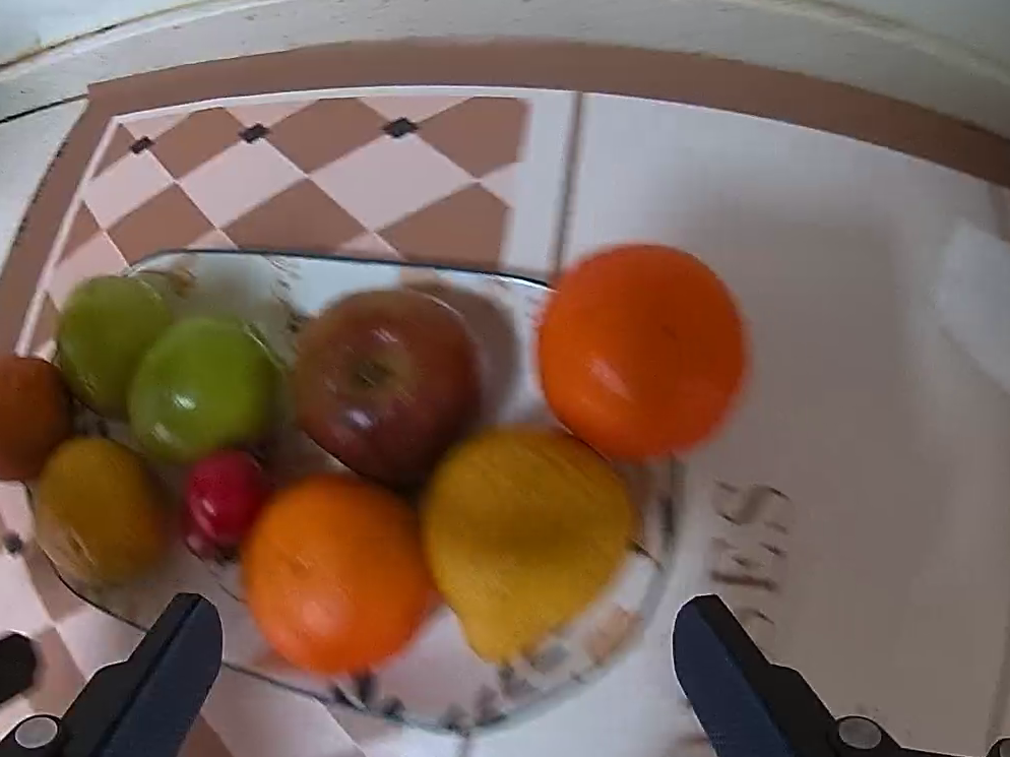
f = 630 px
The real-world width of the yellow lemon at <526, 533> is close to 5.9cm.
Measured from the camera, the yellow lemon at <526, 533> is 16.0cm away.
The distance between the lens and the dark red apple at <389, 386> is 17.9cm.
